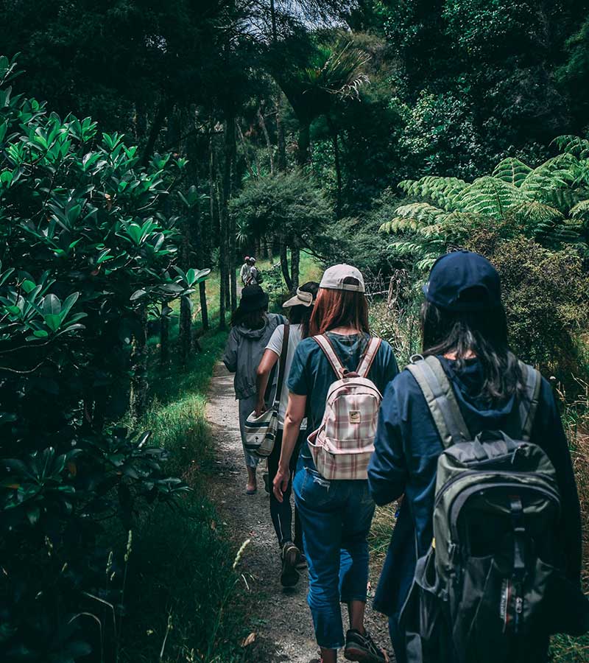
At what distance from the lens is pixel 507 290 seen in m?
6.23

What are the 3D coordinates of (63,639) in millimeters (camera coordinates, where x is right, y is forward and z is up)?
(-1035, 2576, -1379)

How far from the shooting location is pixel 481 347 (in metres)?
1.79

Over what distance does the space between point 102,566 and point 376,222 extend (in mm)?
17260

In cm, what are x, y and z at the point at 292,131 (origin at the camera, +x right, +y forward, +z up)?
(-9, 2662, 927)

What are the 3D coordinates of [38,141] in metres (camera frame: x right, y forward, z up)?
(-1.28, 2.88, 0.95)

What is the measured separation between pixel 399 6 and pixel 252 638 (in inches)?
883

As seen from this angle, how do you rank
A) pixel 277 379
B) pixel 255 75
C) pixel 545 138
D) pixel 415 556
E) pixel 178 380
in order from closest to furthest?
pixel 415 556, pixel 277 379, pixel 255 75, pixel 178 380, pixel 545 138

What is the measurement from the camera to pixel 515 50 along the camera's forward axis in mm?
17750

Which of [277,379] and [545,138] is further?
[545,138]

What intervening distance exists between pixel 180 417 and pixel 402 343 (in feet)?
11.0

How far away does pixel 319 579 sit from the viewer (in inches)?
111

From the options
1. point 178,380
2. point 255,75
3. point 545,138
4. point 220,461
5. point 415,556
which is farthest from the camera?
point 545,138

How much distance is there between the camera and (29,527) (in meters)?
2.63

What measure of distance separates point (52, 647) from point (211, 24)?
812 cm

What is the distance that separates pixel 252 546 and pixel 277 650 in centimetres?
139

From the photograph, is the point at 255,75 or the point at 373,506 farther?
the point at 255,75

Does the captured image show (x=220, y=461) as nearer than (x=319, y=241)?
Yes

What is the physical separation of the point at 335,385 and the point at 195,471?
12.4 feet

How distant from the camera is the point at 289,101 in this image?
2188 centimetres

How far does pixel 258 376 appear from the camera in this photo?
13.7 feet

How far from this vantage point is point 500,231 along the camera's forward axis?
24.3 feet

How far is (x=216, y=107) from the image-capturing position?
8852 mm
